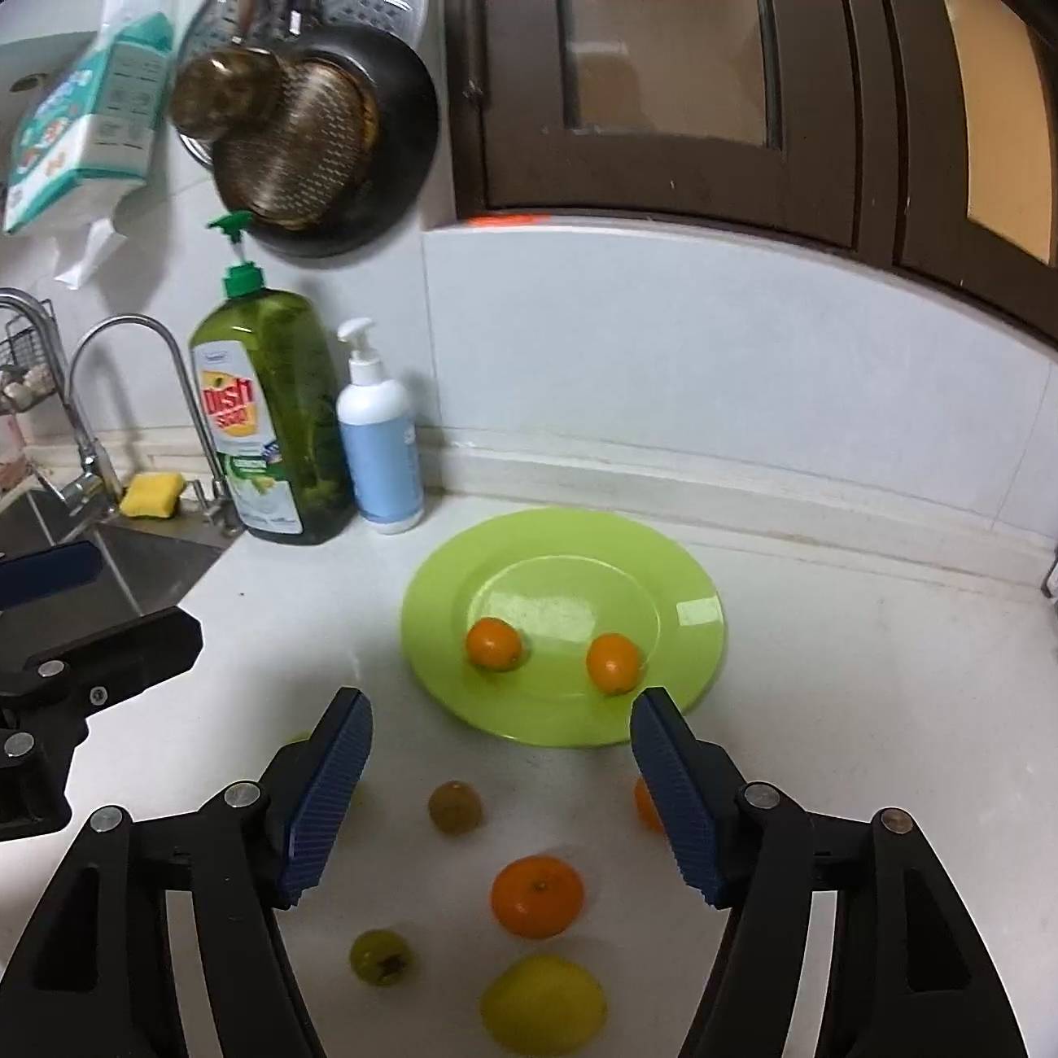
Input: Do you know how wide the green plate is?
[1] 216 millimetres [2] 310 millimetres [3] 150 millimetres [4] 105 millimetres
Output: [1]
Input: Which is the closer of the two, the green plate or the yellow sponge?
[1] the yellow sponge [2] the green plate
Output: [2]
